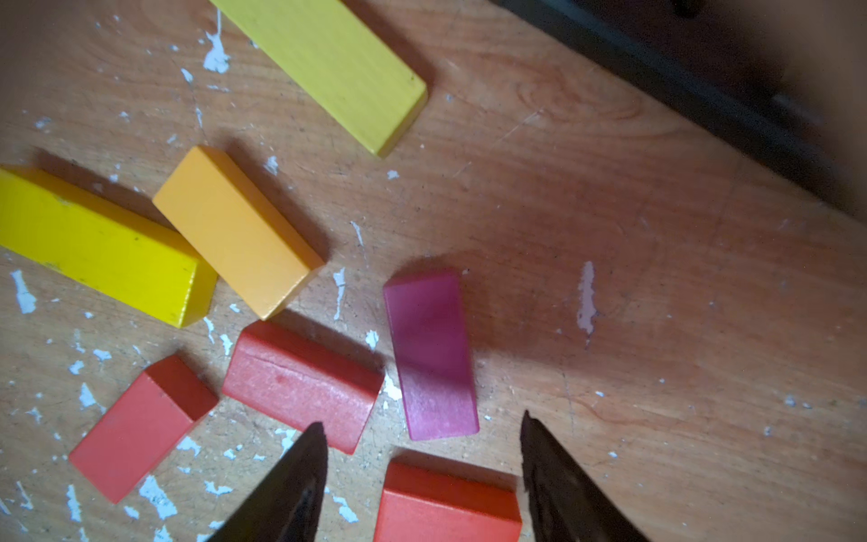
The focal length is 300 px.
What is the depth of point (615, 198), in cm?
11.8
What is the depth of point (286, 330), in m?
0.132
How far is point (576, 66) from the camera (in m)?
0.113
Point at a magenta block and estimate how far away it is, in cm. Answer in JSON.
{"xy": [429, 351], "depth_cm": 11.5}
